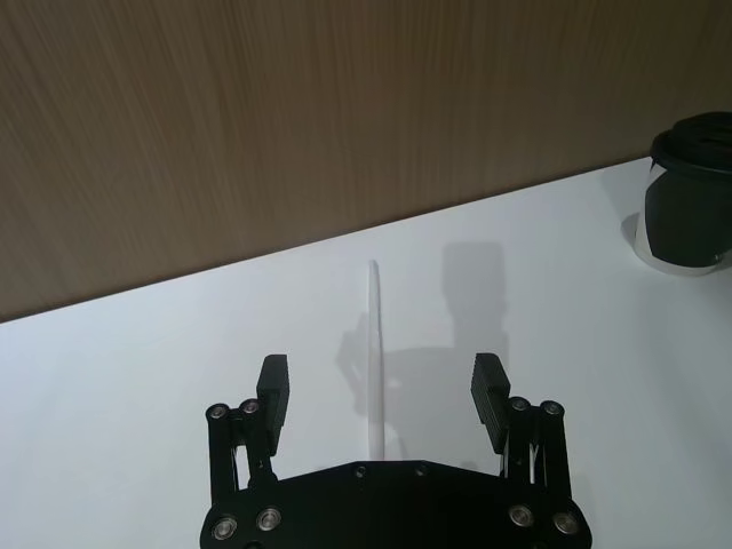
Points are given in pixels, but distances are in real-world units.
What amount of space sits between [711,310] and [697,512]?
16.8cm

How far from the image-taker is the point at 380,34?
344 mm

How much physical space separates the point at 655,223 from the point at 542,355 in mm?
148

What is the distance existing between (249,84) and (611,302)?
0.319m

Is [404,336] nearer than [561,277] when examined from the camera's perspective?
Yes

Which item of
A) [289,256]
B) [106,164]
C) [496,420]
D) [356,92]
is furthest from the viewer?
[289,256]

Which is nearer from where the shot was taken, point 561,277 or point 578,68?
point 561,277

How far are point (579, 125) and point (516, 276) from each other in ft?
0.693

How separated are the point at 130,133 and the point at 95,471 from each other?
22.6 cm

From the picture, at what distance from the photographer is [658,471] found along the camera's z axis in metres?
0.243

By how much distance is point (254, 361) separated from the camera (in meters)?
0.325

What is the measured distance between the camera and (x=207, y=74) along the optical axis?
0.316 meters

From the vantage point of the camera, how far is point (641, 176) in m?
0.490

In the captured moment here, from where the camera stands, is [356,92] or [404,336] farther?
[356,92]

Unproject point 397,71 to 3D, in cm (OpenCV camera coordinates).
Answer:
(2.7, -16.7, 36.6)

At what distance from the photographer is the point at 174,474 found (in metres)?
0.264

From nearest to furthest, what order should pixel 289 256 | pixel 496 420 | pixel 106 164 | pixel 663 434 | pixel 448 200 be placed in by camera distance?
pixel 496 420, pixel 663 434, pixel 106 164, pixel 289 256, pixel 448 200

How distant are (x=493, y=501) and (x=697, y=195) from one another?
1.007ft

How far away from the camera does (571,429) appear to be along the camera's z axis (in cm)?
26.6

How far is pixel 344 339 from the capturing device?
1.101 feet

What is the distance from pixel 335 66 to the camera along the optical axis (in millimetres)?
345

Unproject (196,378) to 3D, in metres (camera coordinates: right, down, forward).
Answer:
(-0.119, 0.072, 0.317)

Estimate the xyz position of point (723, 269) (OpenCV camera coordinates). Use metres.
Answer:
(0.296, -0.006, 0.368)
